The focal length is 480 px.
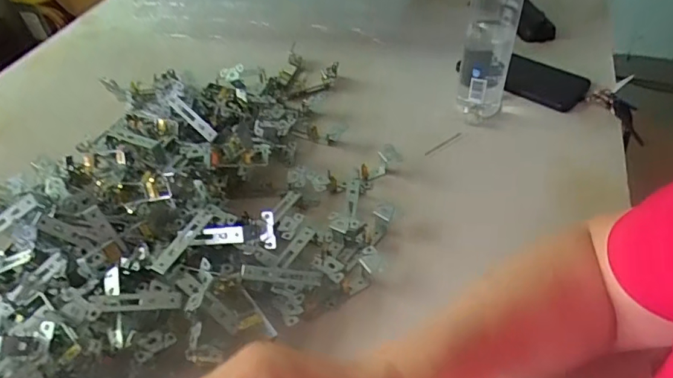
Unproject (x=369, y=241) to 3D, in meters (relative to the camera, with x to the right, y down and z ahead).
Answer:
(0.033, 0.052, 0.484)

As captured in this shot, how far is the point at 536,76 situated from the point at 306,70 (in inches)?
13.03

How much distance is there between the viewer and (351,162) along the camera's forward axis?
1.944 ft

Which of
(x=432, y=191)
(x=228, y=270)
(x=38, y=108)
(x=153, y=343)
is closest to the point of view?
(x=153, y=343)

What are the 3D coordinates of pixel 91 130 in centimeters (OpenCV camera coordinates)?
(-39.1, -9.4, 77.1)

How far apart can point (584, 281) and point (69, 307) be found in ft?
1.263

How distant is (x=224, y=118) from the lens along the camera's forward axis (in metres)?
0.606

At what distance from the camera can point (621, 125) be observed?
1.988 ft

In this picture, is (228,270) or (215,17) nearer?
(228,270)

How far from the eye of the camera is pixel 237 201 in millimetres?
538

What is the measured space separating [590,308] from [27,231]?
45.6cm

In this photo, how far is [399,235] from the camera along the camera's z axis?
487 millimetres

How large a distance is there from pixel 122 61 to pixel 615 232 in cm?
78.3

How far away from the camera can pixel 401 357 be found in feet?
0.872

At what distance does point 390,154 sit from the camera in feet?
1.800

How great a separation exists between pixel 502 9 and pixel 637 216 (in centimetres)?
31.8

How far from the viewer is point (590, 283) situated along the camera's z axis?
1.143 ft

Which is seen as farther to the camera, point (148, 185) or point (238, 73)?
point (238, 73)

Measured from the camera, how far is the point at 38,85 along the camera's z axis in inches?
28.45

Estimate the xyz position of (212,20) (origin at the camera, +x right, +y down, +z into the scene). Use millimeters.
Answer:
(-198, -269, 770)

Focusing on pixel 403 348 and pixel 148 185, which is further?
pixel 148 185

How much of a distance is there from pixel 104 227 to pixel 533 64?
0.600 metres

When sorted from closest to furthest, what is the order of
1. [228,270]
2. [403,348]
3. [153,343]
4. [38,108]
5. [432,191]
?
[403,348] < [153,343] < [228,270] < [432,191] < [38,108]
